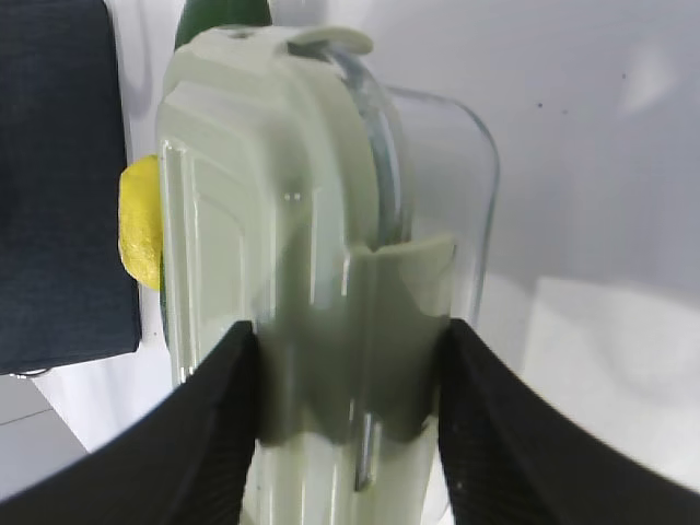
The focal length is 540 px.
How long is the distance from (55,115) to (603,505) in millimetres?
332

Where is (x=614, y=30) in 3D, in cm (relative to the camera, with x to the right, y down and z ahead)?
(5.6, -4.6, 11.6)

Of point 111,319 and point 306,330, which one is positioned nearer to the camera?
point 306,330

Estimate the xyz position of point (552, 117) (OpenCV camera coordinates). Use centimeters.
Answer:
(4.8, -3.0, 13.0)

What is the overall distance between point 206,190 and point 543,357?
9.5cm

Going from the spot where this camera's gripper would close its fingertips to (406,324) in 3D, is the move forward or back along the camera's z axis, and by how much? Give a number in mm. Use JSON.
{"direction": "back", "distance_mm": 33}

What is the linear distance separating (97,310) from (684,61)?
33.9cm

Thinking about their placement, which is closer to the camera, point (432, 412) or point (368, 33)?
point (432, 412)

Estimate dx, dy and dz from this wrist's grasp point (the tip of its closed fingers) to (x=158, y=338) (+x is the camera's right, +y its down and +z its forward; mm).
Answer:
(-128, 38, 238)

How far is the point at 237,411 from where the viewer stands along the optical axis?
0.302 feet

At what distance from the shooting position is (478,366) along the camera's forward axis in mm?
94

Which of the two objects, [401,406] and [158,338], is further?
[158,338]

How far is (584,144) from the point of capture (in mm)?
125

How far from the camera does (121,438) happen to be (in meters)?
0.07

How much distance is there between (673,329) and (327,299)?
80 mm

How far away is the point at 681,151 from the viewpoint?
0.11 meters

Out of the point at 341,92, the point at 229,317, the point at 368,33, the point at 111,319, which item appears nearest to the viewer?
the point at 341,92

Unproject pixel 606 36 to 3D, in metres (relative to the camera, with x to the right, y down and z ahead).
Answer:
(0.055, -0.045, 0.118)

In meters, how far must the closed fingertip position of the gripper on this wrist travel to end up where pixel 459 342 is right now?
0.03

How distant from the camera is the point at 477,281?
0.15m

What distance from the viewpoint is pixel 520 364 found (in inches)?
5.79

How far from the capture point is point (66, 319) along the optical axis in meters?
0.33

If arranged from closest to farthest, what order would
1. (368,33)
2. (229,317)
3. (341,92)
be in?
(341,92) → (229,317) → (368,33)

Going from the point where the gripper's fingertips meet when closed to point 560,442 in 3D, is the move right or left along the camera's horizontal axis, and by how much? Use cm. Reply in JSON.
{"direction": "right", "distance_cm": 2.9}

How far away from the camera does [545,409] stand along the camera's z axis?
8.2cm

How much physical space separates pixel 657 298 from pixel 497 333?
4.4cm

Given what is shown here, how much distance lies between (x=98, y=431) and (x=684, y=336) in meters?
0.54
